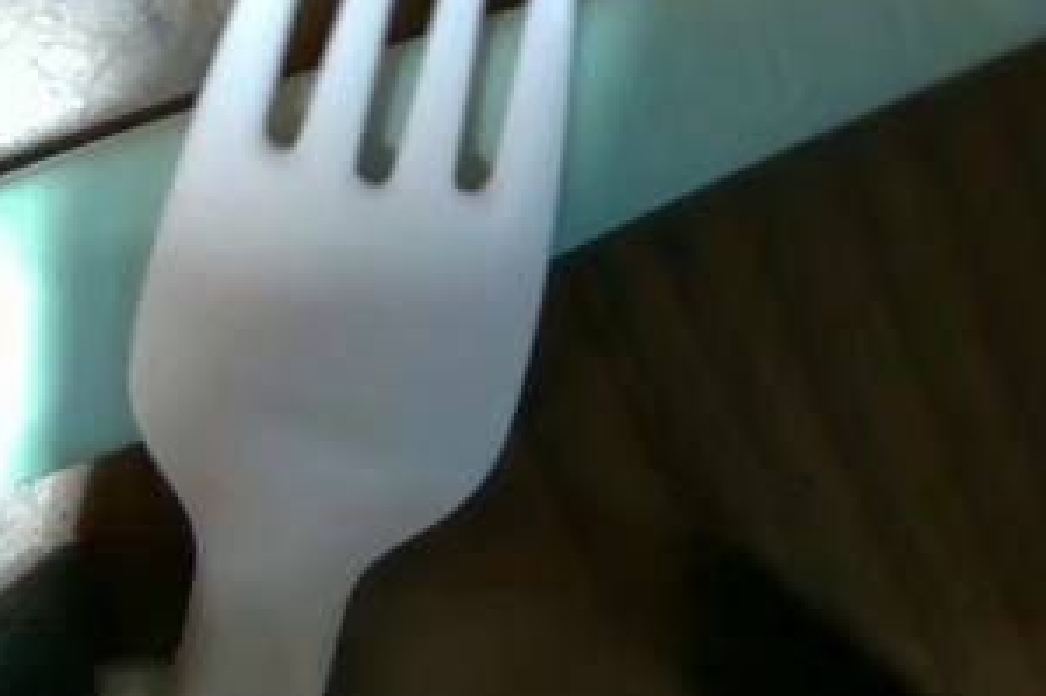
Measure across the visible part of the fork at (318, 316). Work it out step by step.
True span ≈ 2.7 cm
Edge pixels: (147, 272), (523, 370)
Apparent span = √((523 − 147)² + (370 − 272)²) = 389 px
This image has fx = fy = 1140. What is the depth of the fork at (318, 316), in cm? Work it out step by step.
Depth = focal length × true span ÷ apparent span = 1140 × 2.7 ÷ 389 = 7.9 cm
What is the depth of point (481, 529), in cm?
9.4
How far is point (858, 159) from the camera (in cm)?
8.3
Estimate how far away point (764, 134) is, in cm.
7.9
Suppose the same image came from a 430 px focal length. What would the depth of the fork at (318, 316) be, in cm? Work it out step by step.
Depth = focal length × true span ÷ apparent span = 430 × 2.7 ÷ 389 = 3.0 cm
